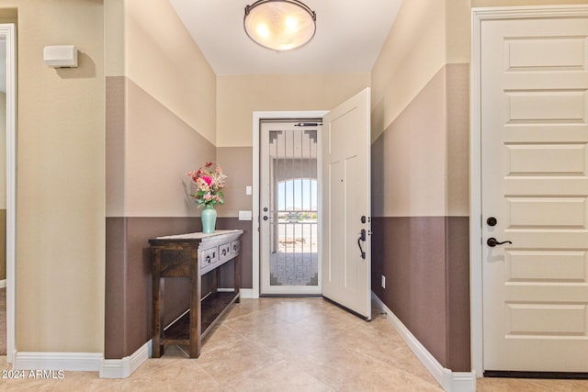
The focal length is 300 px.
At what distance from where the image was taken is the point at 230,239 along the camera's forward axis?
10.0 ft

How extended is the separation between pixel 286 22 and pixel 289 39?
0.15 meters

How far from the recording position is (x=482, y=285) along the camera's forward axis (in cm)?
186

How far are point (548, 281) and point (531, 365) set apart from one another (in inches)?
21.2

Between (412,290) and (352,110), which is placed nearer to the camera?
(412,290)

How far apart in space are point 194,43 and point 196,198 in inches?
63.5

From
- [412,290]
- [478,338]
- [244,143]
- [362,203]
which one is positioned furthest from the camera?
[244,143]

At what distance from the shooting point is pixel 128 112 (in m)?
1.96

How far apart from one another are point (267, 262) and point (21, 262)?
2370 mm

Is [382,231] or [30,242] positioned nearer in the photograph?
[30,242]

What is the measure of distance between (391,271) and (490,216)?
4.05 ft

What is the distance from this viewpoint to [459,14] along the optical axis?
181cm

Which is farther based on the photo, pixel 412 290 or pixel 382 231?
pixel 382 231

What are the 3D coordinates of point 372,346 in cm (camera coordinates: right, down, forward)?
(62, 118, 236)

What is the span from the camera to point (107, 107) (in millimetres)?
1933

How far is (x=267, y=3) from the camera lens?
87.8 inches

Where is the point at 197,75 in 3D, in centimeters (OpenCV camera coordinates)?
(-103, -129, 321)

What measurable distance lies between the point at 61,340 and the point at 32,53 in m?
1.93

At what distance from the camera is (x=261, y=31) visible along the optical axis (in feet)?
7.94

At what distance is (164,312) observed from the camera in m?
2.48

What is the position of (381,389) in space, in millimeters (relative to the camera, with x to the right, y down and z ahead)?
(521, 1152, 1787)

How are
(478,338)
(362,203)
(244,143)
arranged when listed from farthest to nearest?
(244,143)
(362,203)
(478,338)

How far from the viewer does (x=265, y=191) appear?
12.6 feet
